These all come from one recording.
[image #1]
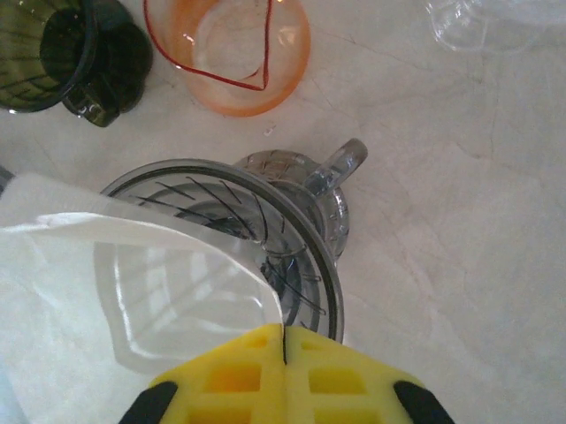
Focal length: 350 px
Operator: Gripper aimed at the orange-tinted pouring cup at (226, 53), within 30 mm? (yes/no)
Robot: no
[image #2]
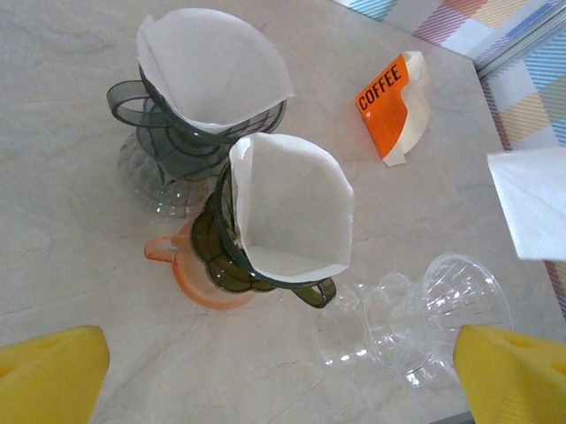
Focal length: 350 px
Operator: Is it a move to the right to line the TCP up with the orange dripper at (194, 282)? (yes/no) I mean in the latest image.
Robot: no
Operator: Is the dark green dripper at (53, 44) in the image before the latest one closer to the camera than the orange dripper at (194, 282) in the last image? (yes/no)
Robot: yes
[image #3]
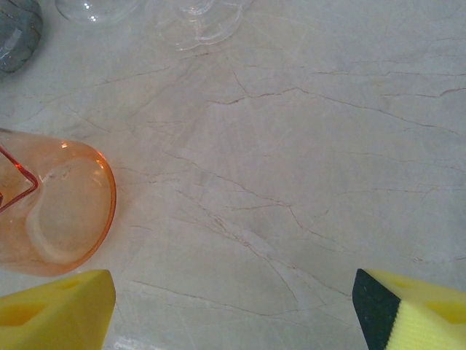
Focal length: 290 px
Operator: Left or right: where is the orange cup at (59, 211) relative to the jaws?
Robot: left
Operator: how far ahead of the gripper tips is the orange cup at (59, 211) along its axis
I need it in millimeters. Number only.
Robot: 130
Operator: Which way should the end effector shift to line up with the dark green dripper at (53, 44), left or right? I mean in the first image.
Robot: left
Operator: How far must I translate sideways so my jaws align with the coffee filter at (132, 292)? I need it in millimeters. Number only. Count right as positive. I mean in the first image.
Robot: -49
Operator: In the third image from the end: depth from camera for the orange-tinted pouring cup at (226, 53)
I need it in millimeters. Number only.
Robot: 276
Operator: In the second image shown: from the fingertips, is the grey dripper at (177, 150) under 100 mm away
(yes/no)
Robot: no
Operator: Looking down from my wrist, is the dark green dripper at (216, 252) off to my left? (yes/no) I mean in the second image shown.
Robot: yes
